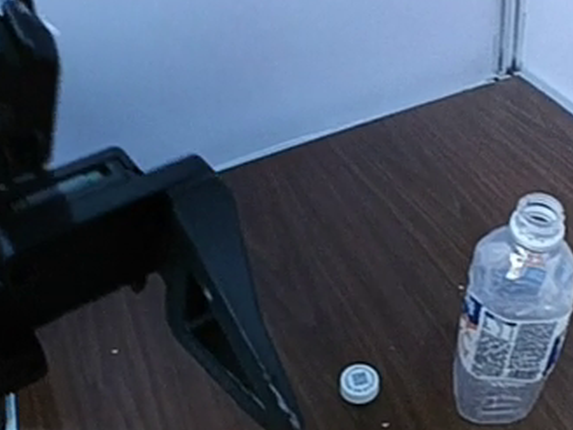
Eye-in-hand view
What's the z-distance of the spot at pixel (434, 70) from the camera?
=> ~0.796 m
What's the z-distance of the spot at pixel (70, 212) from the camera?
=> ~0.160 m
What's the z-distance of the spot at pixel (446, 138) from the camera?
=> ~0.682 m
